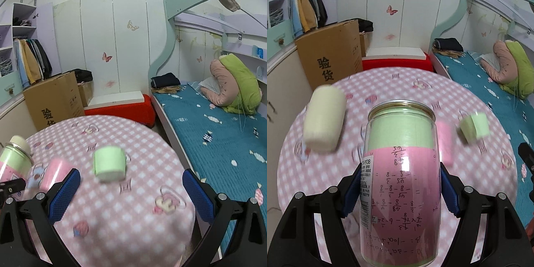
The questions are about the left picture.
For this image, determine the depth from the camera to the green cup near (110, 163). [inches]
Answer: 7.9 inches
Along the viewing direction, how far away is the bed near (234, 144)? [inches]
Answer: 24.9 inches
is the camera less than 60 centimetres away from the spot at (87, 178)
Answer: Yes
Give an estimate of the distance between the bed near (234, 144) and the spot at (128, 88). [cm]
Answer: 134.6 centimetres
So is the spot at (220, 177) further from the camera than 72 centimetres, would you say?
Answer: No
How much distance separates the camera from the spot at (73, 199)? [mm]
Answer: 194 millimetres
